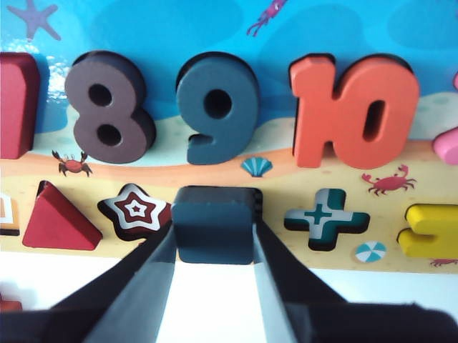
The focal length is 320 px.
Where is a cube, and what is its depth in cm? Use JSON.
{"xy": [212, 231], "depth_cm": 12.1}
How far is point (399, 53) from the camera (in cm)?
10.3
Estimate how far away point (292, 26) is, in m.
0.101
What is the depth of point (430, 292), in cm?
16.2
